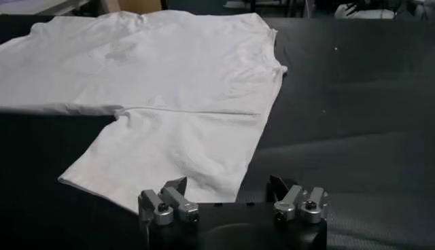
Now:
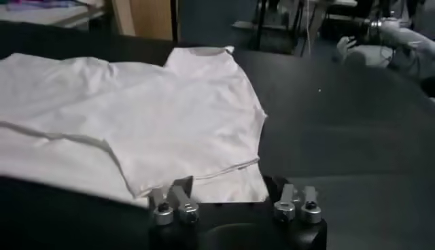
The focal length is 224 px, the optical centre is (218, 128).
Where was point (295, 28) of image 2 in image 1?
[289, 2]
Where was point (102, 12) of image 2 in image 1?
[86, 0]
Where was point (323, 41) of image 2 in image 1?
[320, 11]
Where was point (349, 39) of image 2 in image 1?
[347, 6]
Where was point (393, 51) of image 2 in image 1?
[395, 13]
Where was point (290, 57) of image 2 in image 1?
[299, 19]
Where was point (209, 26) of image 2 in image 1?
[200, 9]
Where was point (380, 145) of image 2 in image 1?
[414, 95]
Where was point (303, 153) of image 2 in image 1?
[331, 112]
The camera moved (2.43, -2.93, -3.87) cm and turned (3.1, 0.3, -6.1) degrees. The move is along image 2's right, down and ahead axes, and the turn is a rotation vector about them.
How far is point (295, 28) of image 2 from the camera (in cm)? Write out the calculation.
Same point in image 1: (289, 2)
Lens distortion: small
Corrected for the turn = (289, 2) rotated by (-3.1, -0.3, 6.1) degrees = (298, 26)
Disparity in x = 298 - 295 = 3 px, too small to triangulate
Depth by eye ≈ 316.4 cm
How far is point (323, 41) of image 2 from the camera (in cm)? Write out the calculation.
Same point in image 1: (320, 11)
Lens distortion: small
Corrected for the turn = (320, 11) rotated by (-3.1, -0.3, 6.1) degrees = (327, 37)
Disparity in x = 327 - 323 = 4 px, too small to triangulate
Depth by eye ≈ 318.8 cm
